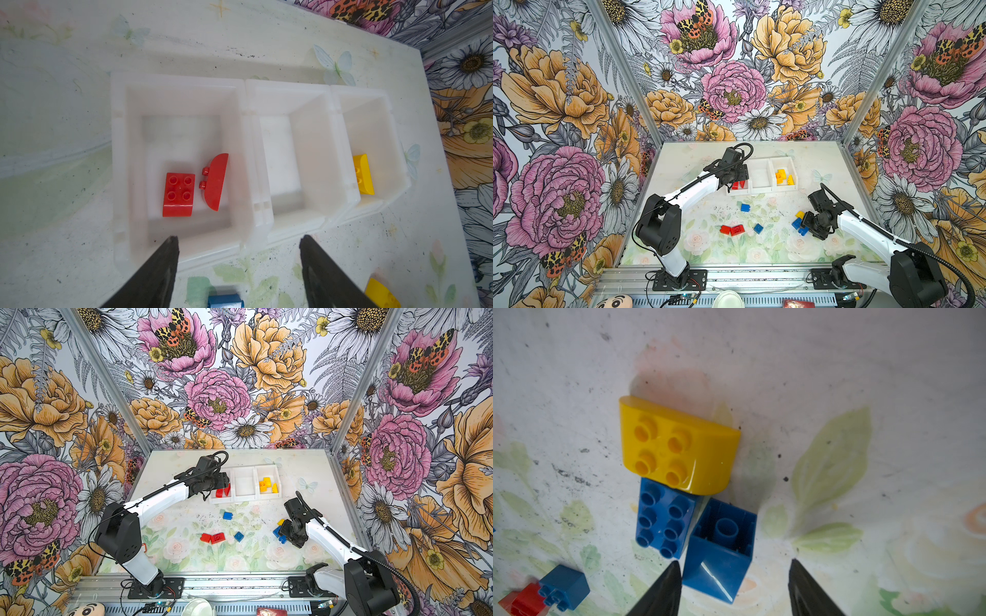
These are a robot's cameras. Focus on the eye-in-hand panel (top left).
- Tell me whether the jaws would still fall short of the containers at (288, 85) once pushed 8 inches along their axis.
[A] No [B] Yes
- A
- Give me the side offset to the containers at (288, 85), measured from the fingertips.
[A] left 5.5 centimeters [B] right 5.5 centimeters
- B
